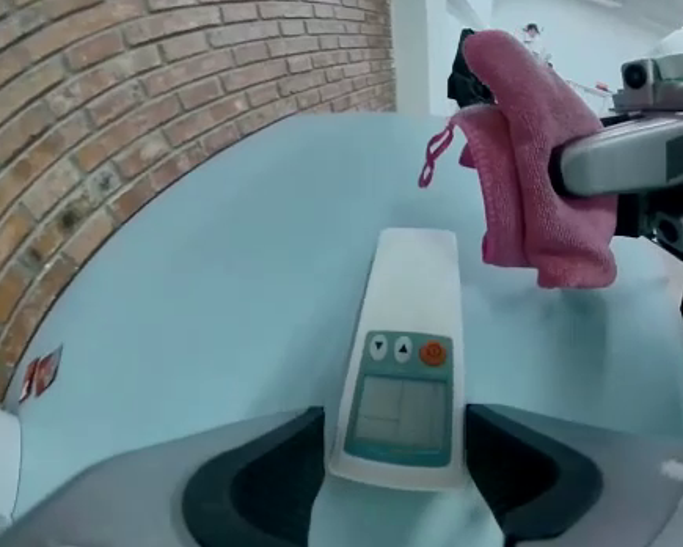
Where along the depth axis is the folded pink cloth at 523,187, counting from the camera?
Around 80 mm.
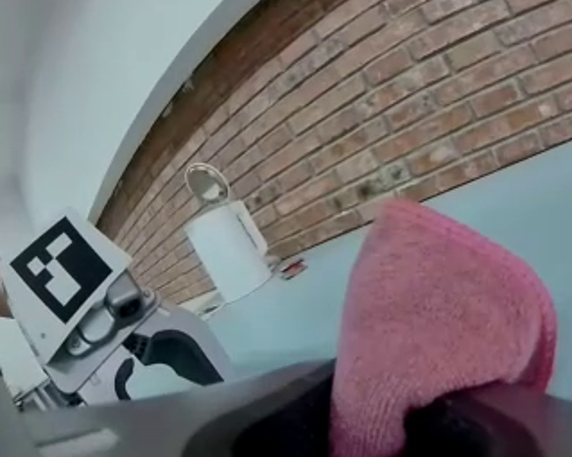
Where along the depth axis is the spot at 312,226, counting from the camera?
Around 765 mm.
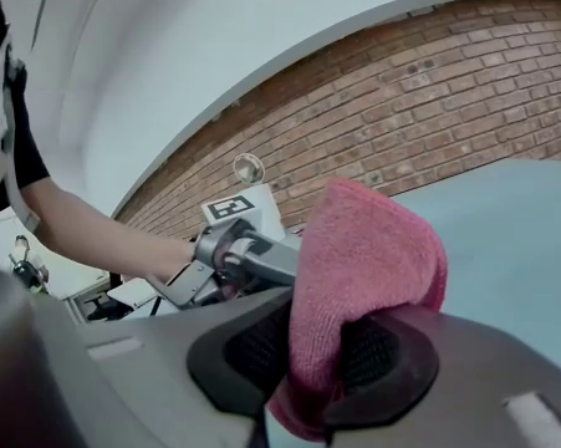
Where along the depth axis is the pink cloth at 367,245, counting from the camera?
Around 86 mm.
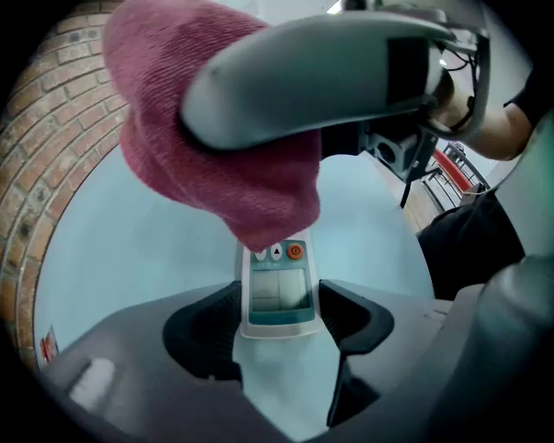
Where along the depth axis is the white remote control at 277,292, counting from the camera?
Around 65 mm.
